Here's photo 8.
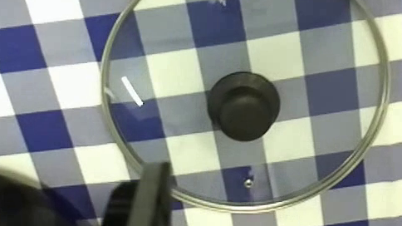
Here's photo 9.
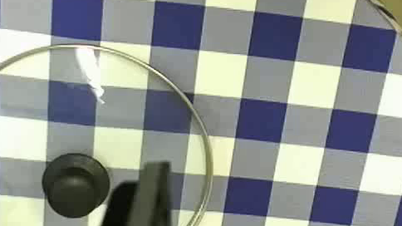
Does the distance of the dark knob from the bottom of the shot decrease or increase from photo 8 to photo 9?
decrease
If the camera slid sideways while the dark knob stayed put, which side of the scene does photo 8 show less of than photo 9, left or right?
right
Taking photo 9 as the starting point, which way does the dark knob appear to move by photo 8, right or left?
right
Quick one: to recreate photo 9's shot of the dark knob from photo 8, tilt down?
no
